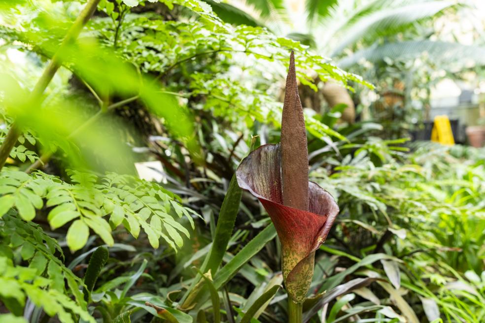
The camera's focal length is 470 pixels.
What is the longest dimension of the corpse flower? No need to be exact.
Maybe 49 centimeters.
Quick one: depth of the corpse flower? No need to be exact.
93 centimeters.
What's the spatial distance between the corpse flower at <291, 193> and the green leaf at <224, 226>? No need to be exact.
About 26 centimeters.
